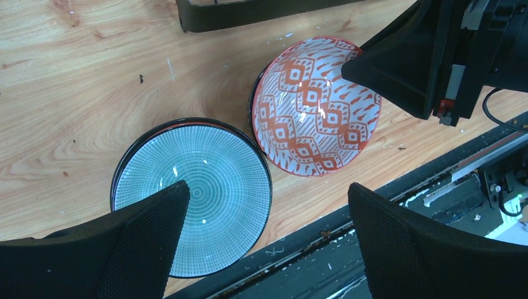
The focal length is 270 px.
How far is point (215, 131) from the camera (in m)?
0.196
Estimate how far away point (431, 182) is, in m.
0.378
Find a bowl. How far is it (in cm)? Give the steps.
Pixel: (193, 149)
Endpoints: (144, 133), (249, 250)
Size in pixels = √((249 − 144)² + (250 − 133)²) = 157 px
Real size ≈ 11.9 cm
Depth = focal length × real size ÷ size in pixels = 270 × 11.9 ÷ 157 = 20.5 cm
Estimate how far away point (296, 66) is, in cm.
22.0
